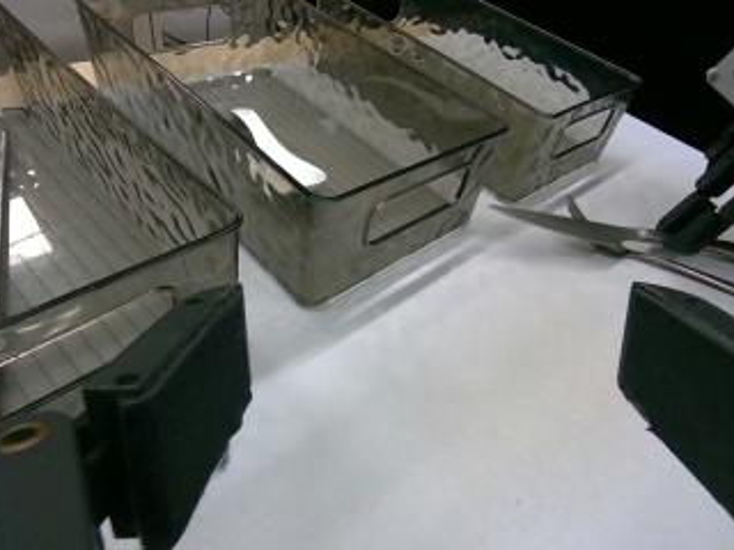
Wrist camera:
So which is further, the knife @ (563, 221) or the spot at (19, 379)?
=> knife @ (563, 221)
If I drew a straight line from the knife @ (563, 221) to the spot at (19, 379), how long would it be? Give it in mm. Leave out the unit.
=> 329
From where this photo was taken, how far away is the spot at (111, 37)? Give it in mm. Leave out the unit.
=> 318
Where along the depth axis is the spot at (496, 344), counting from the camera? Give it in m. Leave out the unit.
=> 0.280
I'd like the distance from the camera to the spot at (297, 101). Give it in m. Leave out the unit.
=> 0.435
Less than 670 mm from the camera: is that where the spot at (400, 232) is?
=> yep
